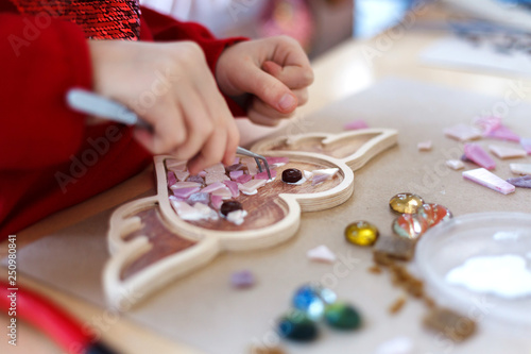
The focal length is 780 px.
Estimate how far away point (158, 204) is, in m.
0.516
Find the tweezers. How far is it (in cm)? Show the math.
Position in the image: (130, 116)
Edge pixels: (68, 95), (268, 165)
Apparent span = √((268 - 68)² + (165 - 95)²) = 212 px
Actual span ≈ 11.9 cm
Distance = focal length · actual span / apparent span = 780 · 11.9 / 212 = 43.8 cm
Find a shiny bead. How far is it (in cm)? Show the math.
Position in the image: (342, 316)
Edge pixels: (325, 310), (360, 322)
Apparent span = √((360 - 325)² + (322 - 310)²) = 37 px
Actual span ≈ 2.0 cm
Distance = focal length · actual span / apparent span = 780 · 2.0 / 37 = 42.2 cm
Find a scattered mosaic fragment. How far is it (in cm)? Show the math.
Position in the image: (449, 323)
Edge pixels: (426, 316), (474, 332)
Apparent span = √((474 - 426)² + (332 - 316)²) = 51 px
Actual span ≈ 2.7 cm
Distance = focal length · actual span / apparent span = 780 · 2.7 / 51 = 41.3 cm
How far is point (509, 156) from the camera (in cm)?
60.0
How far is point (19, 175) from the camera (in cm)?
52.1
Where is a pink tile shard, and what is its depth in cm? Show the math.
Position in the image: (489, 181)
Edge pixels: (465, 171), (514, 189)
Apparent span = √((514 - 465)² + (189 - 171)²) = 52 px
Actual span ≈ 3.7 cm
Distance = focal length · actual span / apparent span = 780 · 3.7 / 52 = 55.5 cm
